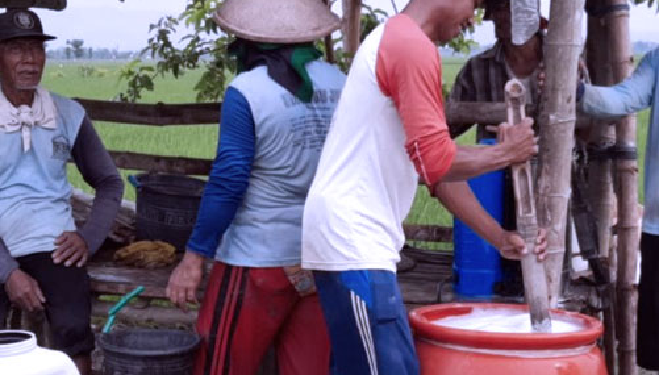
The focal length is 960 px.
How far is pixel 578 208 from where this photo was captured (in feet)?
12.9

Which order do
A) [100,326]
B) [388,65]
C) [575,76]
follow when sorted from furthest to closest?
[100,326]
[575,76]
[388,65]

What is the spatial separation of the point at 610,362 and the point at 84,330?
2261 mm

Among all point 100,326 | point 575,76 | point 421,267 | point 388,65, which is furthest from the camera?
point 100,326

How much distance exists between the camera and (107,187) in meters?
4.11

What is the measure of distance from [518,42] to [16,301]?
214 centimetres

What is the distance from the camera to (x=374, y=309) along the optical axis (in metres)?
2.72

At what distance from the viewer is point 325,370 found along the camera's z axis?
11.2 ft

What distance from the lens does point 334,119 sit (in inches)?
111

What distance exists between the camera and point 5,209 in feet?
12.5

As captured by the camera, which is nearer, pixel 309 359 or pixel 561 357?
pixel 561 357

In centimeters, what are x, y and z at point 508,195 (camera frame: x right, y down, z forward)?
(67, 3, 358)

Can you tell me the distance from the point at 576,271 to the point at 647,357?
1.84 ft

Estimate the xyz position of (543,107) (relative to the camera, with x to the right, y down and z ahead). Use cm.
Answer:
(77, -29, 340)

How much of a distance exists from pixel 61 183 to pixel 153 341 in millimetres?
752

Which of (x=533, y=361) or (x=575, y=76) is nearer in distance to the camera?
(x=533, y=361)

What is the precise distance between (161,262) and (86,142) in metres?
0.78

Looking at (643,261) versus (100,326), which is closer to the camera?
(643,261)

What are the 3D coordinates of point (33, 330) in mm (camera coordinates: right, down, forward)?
(-1317, 639, 4365)

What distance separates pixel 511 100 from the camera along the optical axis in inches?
109

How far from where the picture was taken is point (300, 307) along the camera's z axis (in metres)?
3.44

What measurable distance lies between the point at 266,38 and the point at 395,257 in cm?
97

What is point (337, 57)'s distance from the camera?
6817 mm
